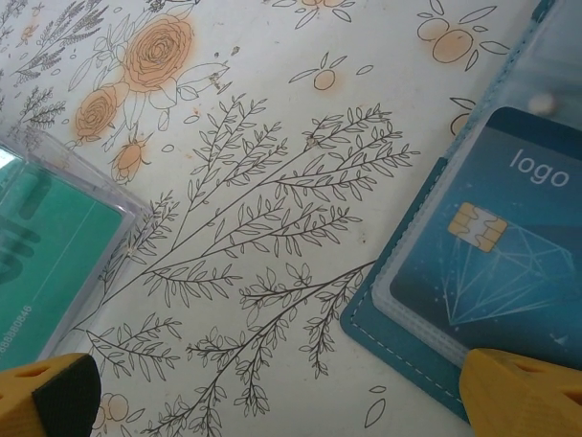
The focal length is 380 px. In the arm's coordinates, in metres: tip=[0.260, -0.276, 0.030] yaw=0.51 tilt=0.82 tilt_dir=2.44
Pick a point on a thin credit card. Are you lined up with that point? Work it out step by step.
Thin credit card: pixel (489, 273)
Where the gripper would land, going straight down: (307, 367)
Gap right in the picture ≈ 0.052 m
Gap up in the picture ≈ 0.023 m
Picture right, in the arm's axes = (cos(yaw), sin(yaw)) = (cos(0.51), sin(0.51)) = (0.873, 0.488)
Picture up, in the arm's axes = (-sin(yaw), cos(yaw)) = (-0.488, 0.873)
Move = gap right · picture right + gap up · picture up = 0.052 · (0.873, 0.488) + 0.023 · (-0.488, 0.873) = (0.034, 0.045) m
Goal = tip + move = (0.260, -0.276) + (0.034, 0.045) = (0.294, -0.231) m
Length of the move = √(0.034² + 0.045²) = 0.056 m
Lined up (within 0.02 m)? 0.056 ≥ 0.02, so no
